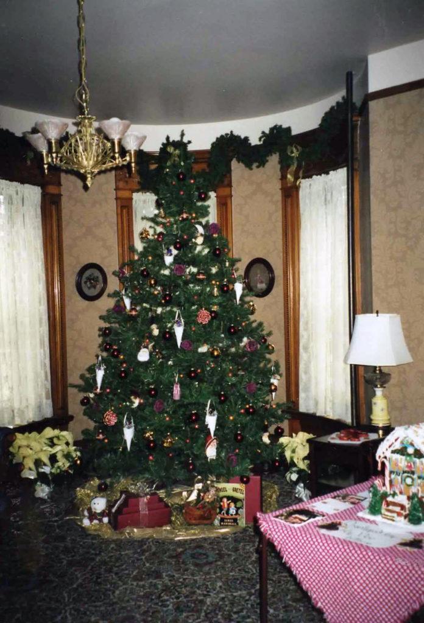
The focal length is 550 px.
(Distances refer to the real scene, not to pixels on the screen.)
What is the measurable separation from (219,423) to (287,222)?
2.84 metres

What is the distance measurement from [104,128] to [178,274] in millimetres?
1349

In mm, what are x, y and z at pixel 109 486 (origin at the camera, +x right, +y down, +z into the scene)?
(-954, 1638, 5105)

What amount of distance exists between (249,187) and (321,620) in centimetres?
480

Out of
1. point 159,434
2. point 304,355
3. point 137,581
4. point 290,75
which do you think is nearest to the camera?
point 137,581

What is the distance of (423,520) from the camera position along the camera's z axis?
2.44 metres

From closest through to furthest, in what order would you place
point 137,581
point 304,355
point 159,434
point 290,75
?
point 137,581, point 159,434, point 290,75, point 304,355

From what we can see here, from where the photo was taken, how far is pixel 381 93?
4645mm

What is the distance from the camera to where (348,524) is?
2451 millimetres

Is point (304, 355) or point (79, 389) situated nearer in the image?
point (79, 389)

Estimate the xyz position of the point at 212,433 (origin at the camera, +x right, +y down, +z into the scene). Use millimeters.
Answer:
(7, 944, 4219)

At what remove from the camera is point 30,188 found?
20.2 feet

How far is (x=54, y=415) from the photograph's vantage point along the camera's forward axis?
6328 mm

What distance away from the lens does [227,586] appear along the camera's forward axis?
336 cm

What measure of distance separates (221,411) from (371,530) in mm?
2091

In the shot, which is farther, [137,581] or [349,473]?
[349,473]

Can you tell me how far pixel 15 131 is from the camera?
5.93m

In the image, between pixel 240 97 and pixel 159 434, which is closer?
pixel 159 434

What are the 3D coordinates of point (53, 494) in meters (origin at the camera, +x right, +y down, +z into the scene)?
(-1.48, 1.72, 5.10)

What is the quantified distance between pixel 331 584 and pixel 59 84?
480 cm

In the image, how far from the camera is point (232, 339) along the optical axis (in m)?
4.63

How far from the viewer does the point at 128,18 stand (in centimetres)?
400

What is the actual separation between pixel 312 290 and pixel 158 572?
11.5 feet
